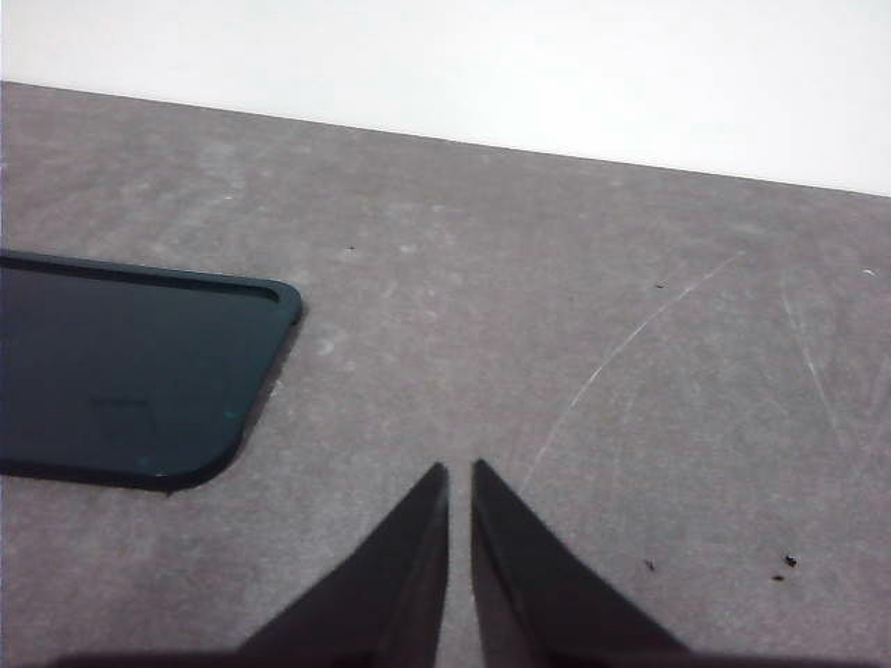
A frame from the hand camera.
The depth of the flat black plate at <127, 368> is 31.1 cm.
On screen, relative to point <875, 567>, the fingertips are higher.
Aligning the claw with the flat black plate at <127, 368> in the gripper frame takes 16.3 cm left and 5.7 cm down.
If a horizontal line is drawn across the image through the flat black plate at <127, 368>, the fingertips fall below it.
